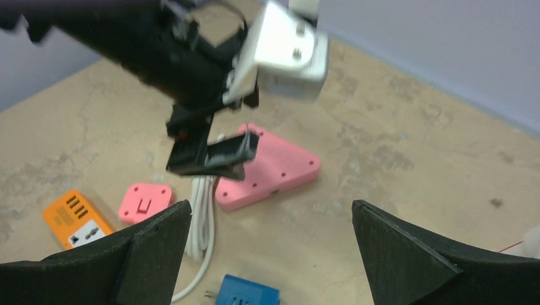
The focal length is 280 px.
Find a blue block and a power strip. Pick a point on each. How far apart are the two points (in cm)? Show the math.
Blue block: at (241, 291), depth ~ 27.3 cm
Power strip: at (78, 223), depth ~ 34.3 cm
Difference across the image ~ 21.9 cm
Depth difference = 34.3 - 27.3 = 7.0 cm
Straight-line distance = sqrt(difference across the image**2 + depth difference**2) = sqrt(21.9**2 + 7.0**2) = 23.0 cm
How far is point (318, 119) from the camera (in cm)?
47.0
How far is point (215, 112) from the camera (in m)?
0.21
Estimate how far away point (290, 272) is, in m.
0.34
